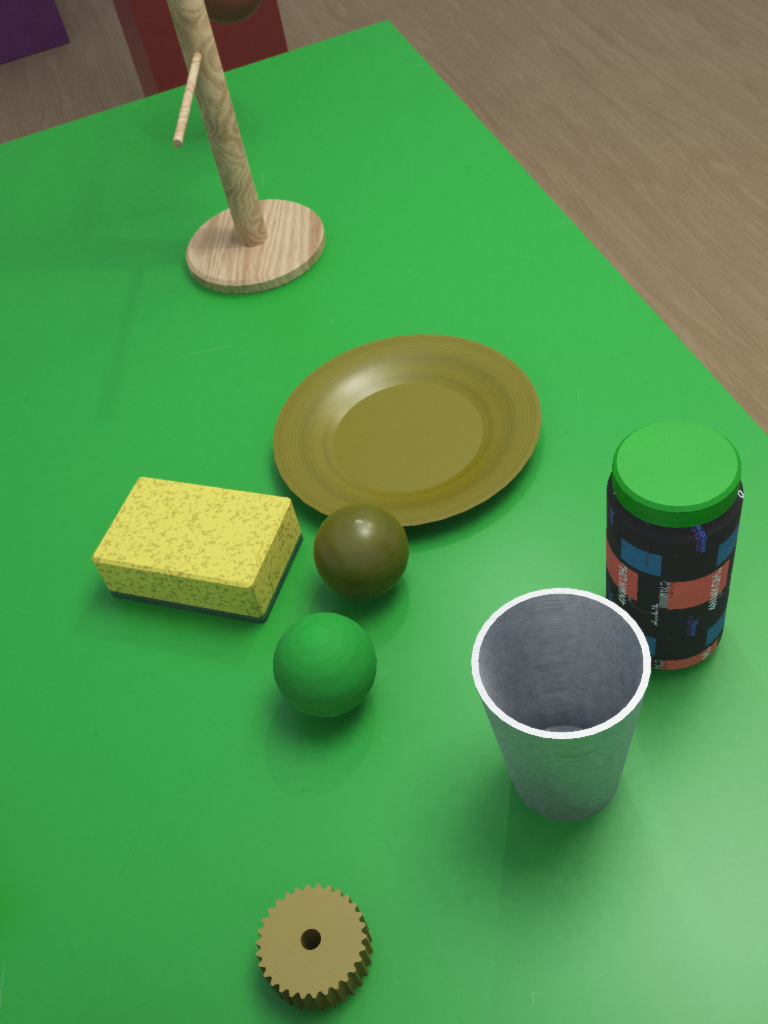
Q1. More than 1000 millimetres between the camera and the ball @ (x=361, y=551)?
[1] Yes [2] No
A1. [2] No

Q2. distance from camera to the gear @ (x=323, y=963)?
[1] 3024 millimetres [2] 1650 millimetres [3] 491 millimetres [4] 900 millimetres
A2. [3] 491 millimetres

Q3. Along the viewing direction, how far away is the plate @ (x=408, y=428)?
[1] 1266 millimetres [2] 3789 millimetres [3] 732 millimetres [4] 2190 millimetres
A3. [3] 732 millimetres

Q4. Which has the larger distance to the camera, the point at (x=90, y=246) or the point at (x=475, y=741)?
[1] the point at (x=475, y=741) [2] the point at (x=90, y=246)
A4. [2] the point at (x=90, y=246)

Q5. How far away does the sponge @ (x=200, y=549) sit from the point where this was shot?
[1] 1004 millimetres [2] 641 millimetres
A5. [2] 641 millimetres

